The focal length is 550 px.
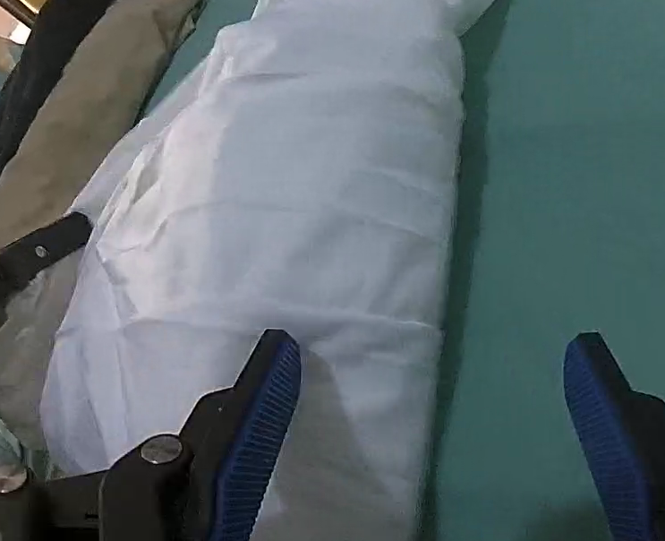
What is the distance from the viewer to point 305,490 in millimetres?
129

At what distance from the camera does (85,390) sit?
0.19m

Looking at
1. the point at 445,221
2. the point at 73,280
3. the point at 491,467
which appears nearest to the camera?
the point at 491,467

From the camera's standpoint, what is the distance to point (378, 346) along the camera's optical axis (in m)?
0.14

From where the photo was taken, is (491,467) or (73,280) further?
(73,280)

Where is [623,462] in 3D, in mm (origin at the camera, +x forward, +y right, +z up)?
(73, 43, -31)

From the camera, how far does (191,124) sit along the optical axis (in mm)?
190

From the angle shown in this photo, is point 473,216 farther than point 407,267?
Yes

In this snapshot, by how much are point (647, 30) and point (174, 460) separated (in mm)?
185

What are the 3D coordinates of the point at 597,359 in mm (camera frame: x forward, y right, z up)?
(94, 49, -18)

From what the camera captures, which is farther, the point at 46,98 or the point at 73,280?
the point at 46,98

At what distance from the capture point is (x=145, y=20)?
38.5 cm

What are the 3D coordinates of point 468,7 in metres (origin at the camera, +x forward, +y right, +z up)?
(0.191, 0.050, 0.101)

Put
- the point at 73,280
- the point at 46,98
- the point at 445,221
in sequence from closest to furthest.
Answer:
the point at 445,221 → the point at 73,280 → the point at 46,98

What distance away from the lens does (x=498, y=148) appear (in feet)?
0.58

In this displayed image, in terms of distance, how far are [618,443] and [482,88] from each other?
0.15 meters

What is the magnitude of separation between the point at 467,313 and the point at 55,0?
0.44 m

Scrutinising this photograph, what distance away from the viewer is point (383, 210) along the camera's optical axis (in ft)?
0.50

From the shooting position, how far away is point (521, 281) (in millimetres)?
153

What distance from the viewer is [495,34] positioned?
19.7 cm

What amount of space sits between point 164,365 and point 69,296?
0.13 meters

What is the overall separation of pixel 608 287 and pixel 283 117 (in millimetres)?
109

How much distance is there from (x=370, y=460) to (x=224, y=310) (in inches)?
2.18
